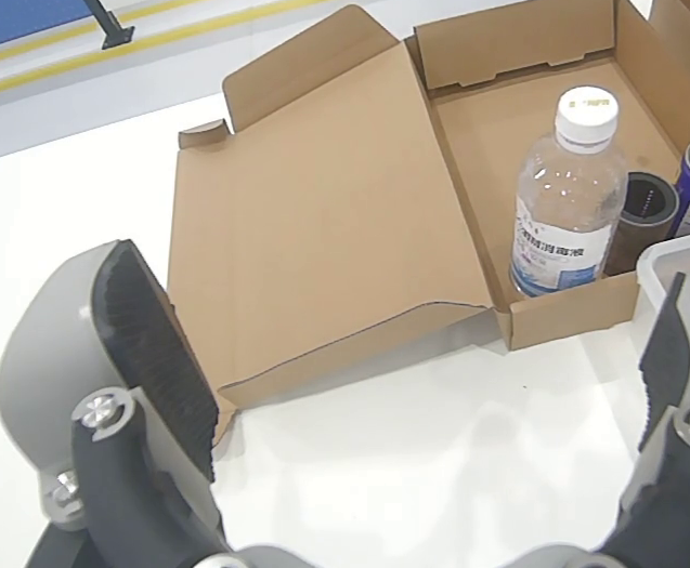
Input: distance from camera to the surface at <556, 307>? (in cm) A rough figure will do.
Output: I'd estimate 33 centimeters.
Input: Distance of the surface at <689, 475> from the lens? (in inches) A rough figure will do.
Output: 3 inches.
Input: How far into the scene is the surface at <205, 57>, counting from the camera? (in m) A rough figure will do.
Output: I'd estimate 2.18 meters.
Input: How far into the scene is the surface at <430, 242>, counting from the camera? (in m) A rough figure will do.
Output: Looks like 0.37 meters.
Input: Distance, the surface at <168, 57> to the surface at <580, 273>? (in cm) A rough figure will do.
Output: Best guess: 233 centimeters.
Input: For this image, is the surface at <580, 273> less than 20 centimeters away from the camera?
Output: no
